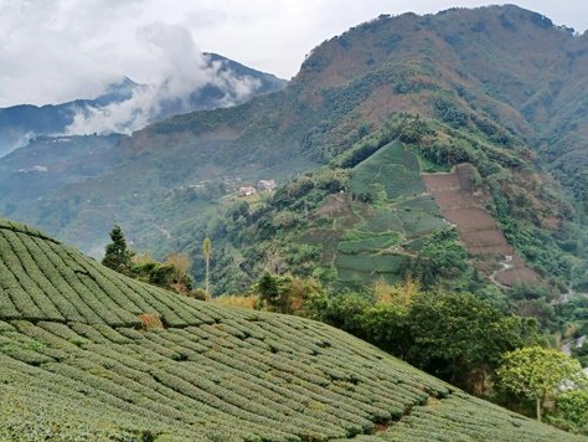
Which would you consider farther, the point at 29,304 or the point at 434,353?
the point at 434,353

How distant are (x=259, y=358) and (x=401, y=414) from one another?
9.54 m

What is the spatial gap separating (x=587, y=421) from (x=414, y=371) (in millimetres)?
12584

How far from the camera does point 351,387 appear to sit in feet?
109

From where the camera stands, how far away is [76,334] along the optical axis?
29.7 meters

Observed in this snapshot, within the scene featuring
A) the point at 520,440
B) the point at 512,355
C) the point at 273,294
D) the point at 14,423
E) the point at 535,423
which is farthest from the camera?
the point at 273,294

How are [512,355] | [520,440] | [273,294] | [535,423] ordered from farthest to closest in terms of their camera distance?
[273,294], [512,355], [535,423], [520,440]

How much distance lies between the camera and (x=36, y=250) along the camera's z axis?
3835cm

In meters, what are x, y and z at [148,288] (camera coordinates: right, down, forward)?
(-12.00, 5.56, 42.20)

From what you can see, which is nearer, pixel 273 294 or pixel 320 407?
pixel 320 407

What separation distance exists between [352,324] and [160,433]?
133ft

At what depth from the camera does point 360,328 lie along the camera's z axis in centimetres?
5539

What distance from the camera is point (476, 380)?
49340mm

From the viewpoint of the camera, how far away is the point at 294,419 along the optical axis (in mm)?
25508

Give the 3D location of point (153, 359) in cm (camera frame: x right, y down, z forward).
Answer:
(-800, 785, 2926)

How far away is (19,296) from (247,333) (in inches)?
621

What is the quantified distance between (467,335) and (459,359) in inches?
114

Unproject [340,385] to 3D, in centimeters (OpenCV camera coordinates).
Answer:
(296, 1047, 3310)

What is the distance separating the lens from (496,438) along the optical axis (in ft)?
91.1

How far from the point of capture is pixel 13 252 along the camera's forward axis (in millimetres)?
36435

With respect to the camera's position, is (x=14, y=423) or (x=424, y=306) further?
(x=424, y=306)

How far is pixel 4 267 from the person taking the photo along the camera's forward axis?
33.9 meters

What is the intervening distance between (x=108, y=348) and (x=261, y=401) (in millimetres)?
9209
